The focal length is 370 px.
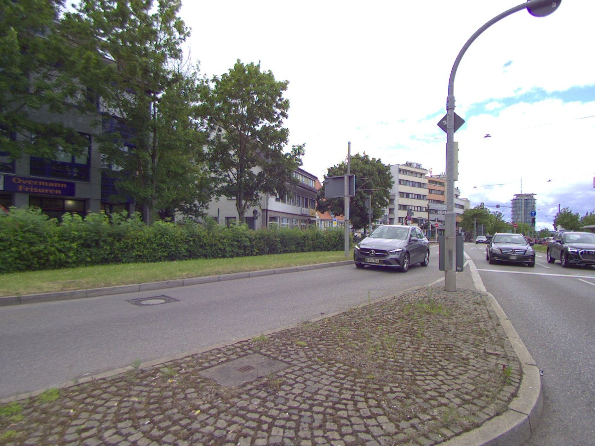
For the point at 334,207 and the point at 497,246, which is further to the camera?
the point at 334,207

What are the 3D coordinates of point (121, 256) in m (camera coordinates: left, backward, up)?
(5.90, -12.19, -1.08)

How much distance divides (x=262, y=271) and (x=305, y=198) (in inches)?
1511

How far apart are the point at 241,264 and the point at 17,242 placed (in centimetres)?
609

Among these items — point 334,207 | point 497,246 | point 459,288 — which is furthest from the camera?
point 334,207

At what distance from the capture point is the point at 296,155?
30076 mm

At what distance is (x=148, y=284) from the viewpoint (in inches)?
311

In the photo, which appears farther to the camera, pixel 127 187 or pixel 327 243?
pixel 327 243

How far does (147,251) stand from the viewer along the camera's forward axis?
1310 centimetres

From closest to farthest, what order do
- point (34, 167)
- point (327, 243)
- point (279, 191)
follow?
point (34, 167)
point (327, 243)
point (279, 191)

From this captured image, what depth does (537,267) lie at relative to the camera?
46.8 ft

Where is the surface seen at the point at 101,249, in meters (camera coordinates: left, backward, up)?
(6.39, -11.83, -0.85)

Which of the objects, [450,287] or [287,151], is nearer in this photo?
[450,287]

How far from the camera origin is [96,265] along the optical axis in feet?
32.6

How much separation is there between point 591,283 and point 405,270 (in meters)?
4.89

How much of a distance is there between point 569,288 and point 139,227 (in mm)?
13159

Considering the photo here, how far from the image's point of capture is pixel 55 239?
10.5 m

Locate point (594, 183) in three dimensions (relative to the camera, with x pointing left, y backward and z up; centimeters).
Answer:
(-5313, -6662, 691)

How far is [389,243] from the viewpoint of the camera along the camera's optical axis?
12.4 metres

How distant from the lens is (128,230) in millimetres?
12505

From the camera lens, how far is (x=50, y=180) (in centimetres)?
1978

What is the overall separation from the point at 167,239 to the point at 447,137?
33.7 ft

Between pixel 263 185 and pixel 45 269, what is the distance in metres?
20.8
